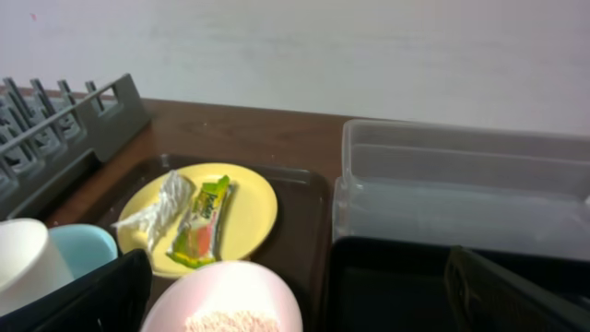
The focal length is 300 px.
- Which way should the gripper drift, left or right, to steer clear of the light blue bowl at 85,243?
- right
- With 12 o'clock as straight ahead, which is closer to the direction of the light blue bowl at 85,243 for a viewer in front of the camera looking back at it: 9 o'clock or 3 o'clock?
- 3 o'clock
